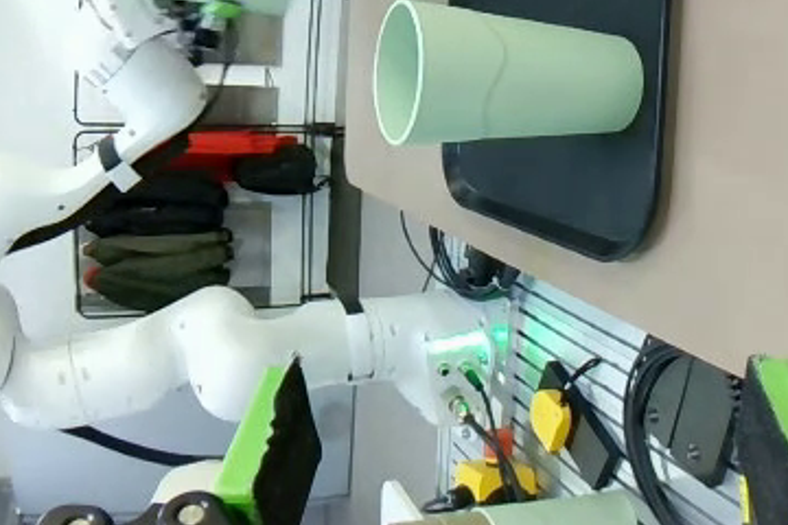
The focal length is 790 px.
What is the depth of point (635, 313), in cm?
51.8
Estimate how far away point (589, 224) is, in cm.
56.6
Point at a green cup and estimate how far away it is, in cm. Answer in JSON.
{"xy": [456, 73], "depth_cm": 43.9}
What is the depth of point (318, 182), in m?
4.20
